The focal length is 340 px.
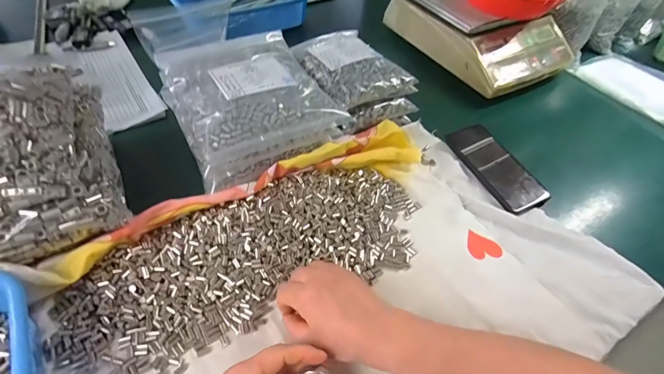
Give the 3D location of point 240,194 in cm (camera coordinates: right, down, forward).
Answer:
(-11.5, 0.9, 42.6)

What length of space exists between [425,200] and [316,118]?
18.8 cm

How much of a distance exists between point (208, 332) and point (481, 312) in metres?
0.294

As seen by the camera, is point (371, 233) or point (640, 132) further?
point (640, 132)

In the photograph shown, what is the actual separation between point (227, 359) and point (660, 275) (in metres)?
0.516

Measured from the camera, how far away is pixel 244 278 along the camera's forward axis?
0.375m

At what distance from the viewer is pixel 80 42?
644 millimetres

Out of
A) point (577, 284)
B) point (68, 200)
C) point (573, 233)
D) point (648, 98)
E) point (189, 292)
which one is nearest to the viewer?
point (68, 200)

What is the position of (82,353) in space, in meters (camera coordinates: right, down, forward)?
(-0.237, 0.158, 0.324)

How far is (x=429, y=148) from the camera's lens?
0.551 metres

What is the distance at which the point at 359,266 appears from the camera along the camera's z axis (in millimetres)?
402

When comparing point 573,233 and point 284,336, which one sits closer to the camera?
point 284,336

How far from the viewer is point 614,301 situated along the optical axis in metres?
0.395

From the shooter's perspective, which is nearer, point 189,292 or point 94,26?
point 189,292

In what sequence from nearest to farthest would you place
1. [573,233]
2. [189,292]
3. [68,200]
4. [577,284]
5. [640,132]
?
[68,200] < [189,292] < [577,284] < [573,233] < [640,132]

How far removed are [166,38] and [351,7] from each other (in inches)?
20.68

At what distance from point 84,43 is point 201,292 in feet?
1.901

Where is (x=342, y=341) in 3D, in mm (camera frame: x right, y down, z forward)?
(9, 133, 294)

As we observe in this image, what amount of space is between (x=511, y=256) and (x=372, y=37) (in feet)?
2.594

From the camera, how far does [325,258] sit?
399 millimetres

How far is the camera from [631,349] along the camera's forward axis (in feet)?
4.474

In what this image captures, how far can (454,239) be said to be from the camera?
442mm

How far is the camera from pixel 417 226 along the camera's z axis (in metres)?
0.448
